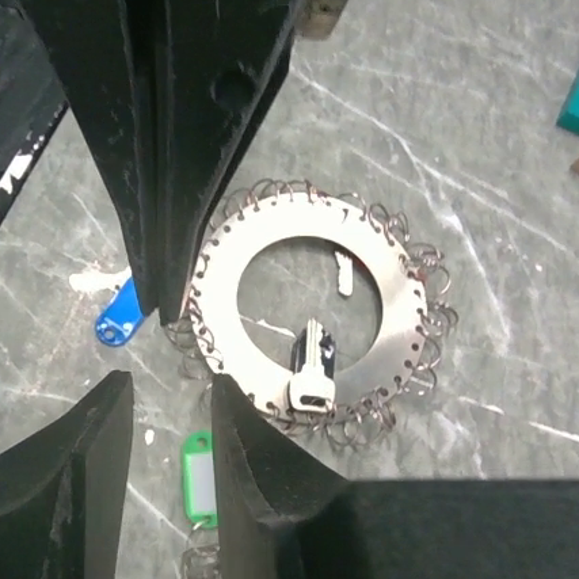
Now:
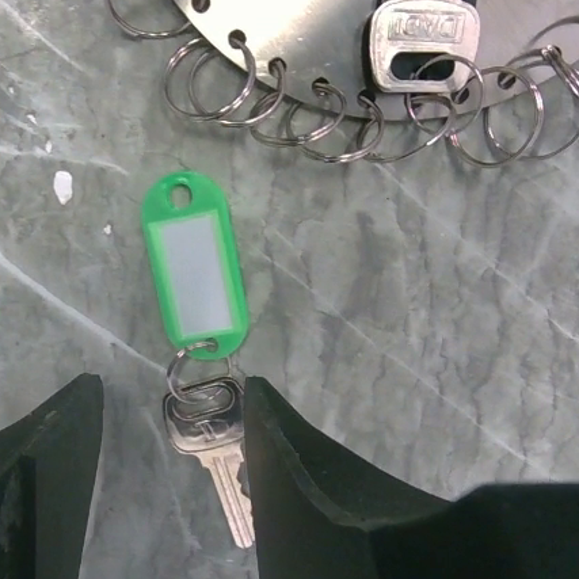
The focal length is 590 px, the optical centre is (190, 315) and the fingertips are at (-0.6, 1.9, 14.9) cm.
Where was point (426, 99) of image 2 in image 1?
[316, 415]
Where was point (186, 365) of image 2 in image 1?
[199, 535]
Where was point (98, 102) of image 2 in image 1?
[171, 402]
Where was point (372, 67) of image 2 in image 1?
[291, 399]
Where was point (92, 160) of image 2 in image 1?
[164, 426]
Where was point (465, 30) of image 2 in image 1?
[329, 388]
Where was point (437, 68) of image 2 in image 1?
[318, 402]
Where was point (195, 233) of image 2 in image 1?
[210, 463]
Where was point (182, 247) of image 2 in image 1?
[198, 467]
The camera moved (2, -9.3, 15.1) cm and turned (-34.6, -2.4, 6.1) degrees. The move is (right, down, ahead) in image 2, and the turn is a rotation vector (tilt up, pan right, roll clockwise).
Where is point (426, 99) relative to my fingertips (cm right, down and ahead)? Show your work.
Match in image 1: (316, 415)
Lens distortion: small
Without the rotation = (316, 415) rotated by (34.6, 2.4, -6.1) degrees = (346, 22)
Shift in x = 346 - 426 = -80 px
Pixels from centre = 346 - 190 = 156 px
Depth = (focal length · move right - pixels from centre · move ahead) / shift = (590 · 2 - 156 · 15.1) / (-80) = (1180 - 2355.6) / (-80) = -1175.6 / (-80) = 14.7 cm
Right of the camera = (x - centre x) · depth / focal length = (426 - 190) · 14.7 / 590 = 5.9 cm
Down from the camera = (y - centre y) · depth / focal length = (99 - 315) · 14.7 / 590 = -5.4 cm
Offset = (right, down, depth) - fingertips = (5.9, -5.4, 14.7) - (-0.6, 1.9, 14.9) = (6.5, -7.3, -0.2) cm
Between the fingers? no
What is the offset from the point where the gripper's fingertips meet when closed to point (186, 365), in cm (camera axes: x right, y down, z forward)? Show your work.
Match in image 1: (199, 535)
Lens distortion: small
Without the rotation = (199, 535) rotated by (34.6, 2.4, -6.1) degrees = (227, 163)
Shift in y = 163 - 365 = -202 px
Pixels from centre = 163 - 315 = -152 px
Depth = (focal length · move down - pixels from centre · move ahead) / shift = (590 · (-9.3) - (-152) · 15.1) / (-202) = (-5487 - (-2295.2)) / (-202) = -3191.8 / (-202) = 15.8 cm
Right of the camera = (x - centre x) · depth / focal length = (186 - 190) · 15.8 / 590 = -0.1 cm
Down from the camera = (y - centre y) · depth / focal length = (365 - 315) · 15.8 / 590 = 1.3 cm
Offset = (right, down, depth) - fingertips = (-0.1, 1.3, 15.8) - (-0.6, 1.9, 14.9) = (0.5, -0.6, 0.9) cm
Between the fingers? maybe
